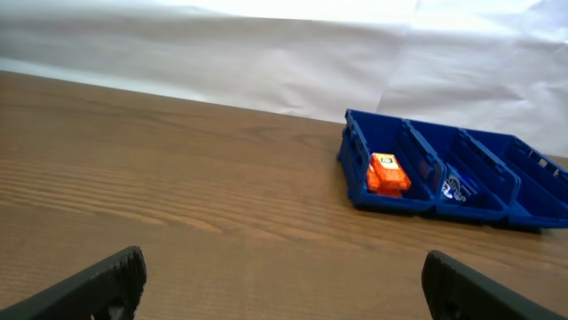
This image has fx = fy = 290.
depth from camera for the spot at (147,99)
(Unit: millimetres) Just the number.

586

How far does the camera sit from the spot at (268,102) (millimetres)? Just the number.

611

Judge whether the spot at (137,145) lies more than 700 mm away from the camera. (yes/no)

No.

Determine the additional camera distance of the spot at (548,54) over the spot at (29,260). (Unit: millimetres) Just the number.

281

